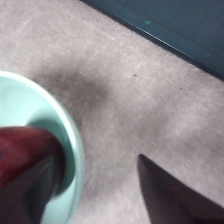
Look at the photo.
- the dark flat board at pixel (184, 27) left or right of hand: right
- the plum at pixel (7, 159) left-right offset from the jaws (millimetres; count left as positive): 49
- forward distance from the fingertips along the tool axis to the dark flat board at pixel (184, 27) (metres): 0.06
